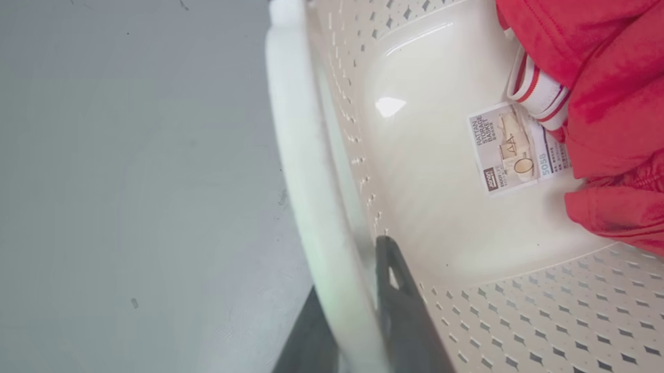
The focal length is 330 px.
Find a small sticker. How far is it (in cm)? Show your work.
Position in the image: (523, 157)
Edge pixels: (504, 102), (530, 184)
Apparent size = √((530 - 504)² + (184 - 102)²) = 86 px
True size ≈ 7.2 cm
Distance = focal length × true size / apparent size = 330 × 7.2 / 86 = 27.6 cm
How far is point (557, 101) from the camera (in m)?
0.239
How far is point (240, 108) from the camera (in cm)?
29.7
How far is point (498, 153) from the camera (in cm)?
27.7
